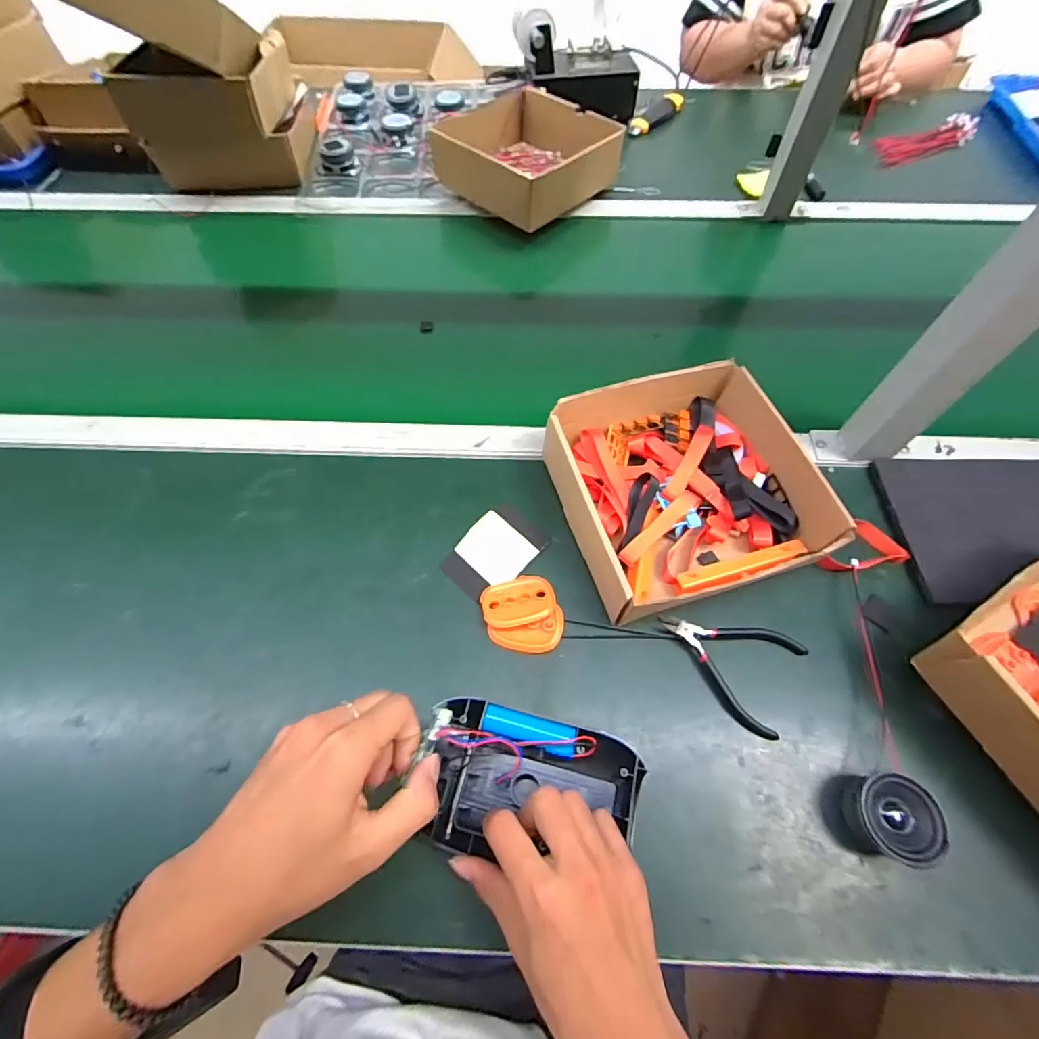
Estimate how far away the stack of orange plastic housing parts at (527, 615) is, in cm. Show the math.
Edge pixels: (482, 615), (564, 615)
Real span across the view ≈ 7.1 cm
Apparent span = 564 - 482 = 82 px
Focal length ≈ 490 px
Depth = focal length * real span / apparent span = 490 * 7.1 / 82 = 42.4 cm
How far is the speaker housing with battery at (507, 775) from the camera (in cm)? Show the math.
Edge pixels: (438, 777), (645, 776)
Real span across the view ≈ 14.7 cm
Apparent span = sqrt((645 - 438)^2 + (777 - 776)^2) = 207 px
Depth = focal length * real span / apparent span = 490 * 14.7 / 207 = 34.8 cm
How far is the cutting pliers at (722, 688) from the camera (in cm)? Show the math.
Edge pixels: (663, 619), (777, 740)
Real span across the view ≈ 13.4 cm
Apparent span = sqrt((777 - 663)^2 + (740 - 619)^2) = 166 px
Depth = focal length * real span / apparent span = 490 * 13.4 / 166 = 39.6 cm
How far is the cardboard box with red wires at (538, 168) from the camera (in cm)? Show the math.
Edge pixels: (428, 146), (624, 146)
Real span across the view ≈ 28.8 cm
Apparent span = 624 - 428 = 196 px
Depth = focal length * real span / apparent span = 490 * 28.8 / 196 = 72.0 cm
